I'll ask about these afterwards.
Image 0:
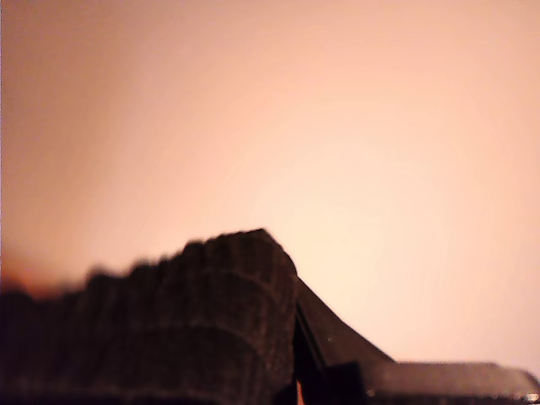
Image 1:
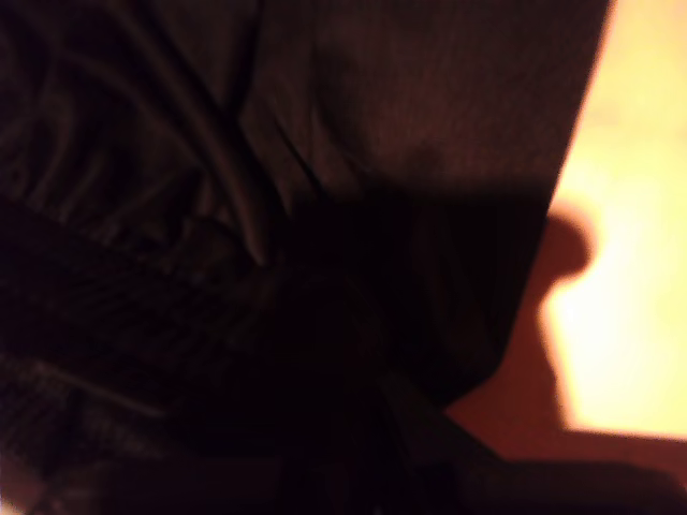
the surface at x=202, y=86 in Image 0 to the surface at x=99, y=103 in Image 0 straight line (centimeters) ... 13.7
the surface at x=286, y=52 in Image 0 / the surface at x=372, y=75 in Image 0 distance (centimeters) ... 10.3
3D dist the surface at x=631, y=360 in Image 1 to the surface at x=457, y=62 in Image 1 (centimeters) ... 11.2
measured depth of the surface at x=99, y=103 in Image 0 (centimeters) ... 48.9
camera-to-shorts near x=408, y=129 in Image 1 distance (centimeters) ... 17.9
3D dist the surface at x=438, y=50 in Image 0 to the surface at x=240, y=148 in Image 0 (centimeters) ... 25.7
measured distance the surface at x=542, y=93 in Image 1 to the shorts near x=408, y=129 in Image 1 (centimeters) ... 4.6
